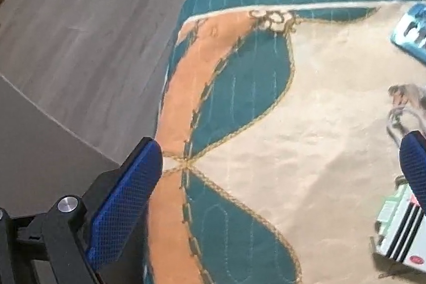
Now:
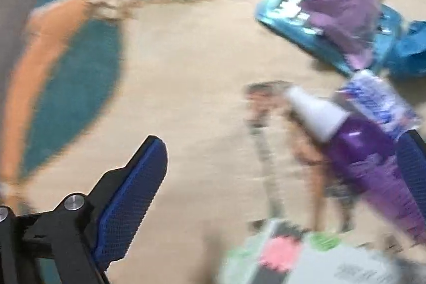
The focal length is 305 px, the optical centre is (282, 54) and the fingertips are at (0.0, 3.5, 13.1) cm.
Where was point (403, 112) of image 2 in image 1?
out of view
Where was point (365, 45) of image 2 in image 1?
out of view
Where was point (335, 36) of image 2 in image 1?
out of view
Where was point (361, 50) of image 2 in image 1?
out of view
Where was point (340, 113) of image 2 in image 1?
out of view
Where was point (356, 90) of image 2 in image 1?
out of view
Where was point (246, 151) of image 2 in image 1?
[391, 131]
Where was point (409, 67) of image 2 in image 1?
out of view
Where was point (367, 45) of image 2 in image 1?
out of view
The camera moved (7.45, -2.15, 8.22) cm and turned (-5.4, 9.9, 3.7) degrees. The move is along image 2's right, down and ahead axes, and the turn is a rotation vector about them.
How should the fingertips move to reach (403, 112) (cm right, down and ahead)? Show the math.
Match in image 1: out of view, so can't triangulate
Depth ≈ 18.0 cm
Right of the camera ≈ 7.6 cm
Down from the camera ≈ 3.7 cm
Offset = (right, down, depth) - fingertips = (7.6, 3.7, 18.0) - (0.0, 3.5, 13.1) = (7.6, 0.2, 4.9) cm
Would the fingertips close on that exact spot? no
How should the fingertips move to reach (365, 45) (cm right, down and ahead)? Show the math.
Match in image 1: out of view, so can't triangulate
Depth ≈ 19.9 cm
Right of the camera = (x - centre x) * depth / focal length = (365 - 282) * 19.9 / 305 = 5.4 cm
Down from the camera = (y - centre y) * depth / focal length = (45 - 54) * 19.9 / 305 = -0.6 cm
Offset = (right, down, depth) - fingertips = (5.4, -0.6, 19.9) - (0.0, 3.5, 13.1) = (5.4, -4.1, 6.8) cm
Would the fingertips close on that exact spot? no
